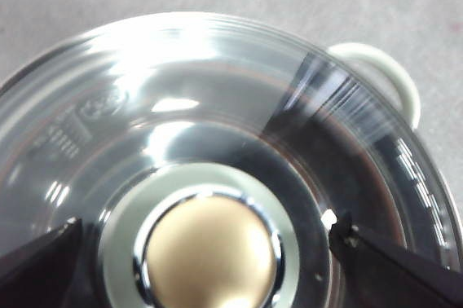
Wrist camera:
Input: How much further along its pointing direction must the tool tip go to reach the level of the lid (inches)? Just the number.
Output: 3.0
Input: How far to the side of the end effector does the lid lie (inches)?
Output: 1.1 to the left
